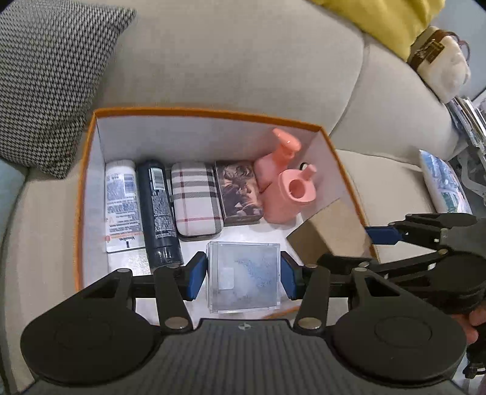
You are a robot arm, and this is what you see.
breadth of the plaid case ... 5.8 cm
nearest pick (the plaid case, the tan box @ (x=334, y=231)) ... The tan box
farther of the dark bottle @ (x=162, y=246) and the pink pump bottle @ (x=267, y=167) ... The pink pump bottle
